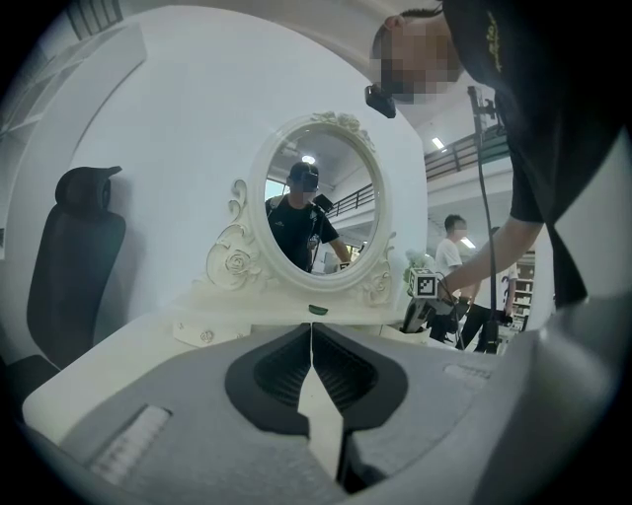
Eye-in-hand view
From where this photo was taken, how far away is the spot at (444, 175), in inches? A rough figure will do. 84in
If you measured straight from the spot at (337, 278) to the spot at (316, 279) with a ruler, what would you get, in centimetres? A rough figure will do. 8cm
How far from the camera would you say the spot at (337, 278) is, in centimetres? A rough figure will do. 48cm
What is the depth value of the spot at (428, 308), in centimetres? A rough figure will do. 35cm
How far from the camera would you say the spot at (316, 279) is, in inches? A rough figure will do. 18in
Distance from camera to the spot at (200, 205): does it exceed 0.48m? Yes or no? no
